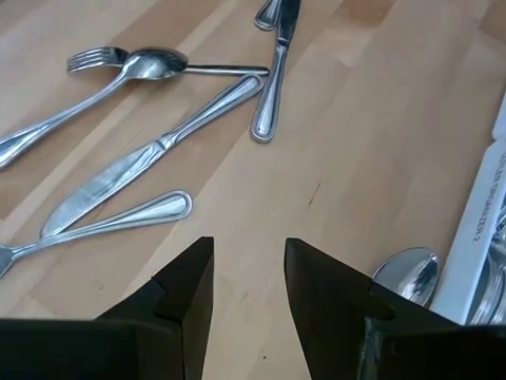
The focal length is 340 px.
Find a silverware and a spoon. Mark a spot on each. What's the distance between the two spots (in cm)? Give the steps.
Silverware: at (131, 167), depth ≈ 25.3 cm
Spoon: at (154, 63), depth ≈ 28.3 cm
Difference in the image plane ≈ 8.9 cm
Depth difference = 28.3 − 25.3 = 3.0 cm
Straight-line distance = √(difference in the image plane² + depth difference²) = √(8.9² + 3.0²) = 9.4 cm
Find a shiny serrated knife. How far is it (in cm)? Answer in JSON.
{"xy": [264, 125], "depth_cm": 28.4}
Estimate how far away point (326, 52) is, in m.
0.329
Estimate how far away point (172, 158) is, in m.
0.263
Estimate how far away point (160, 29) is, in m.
0.309
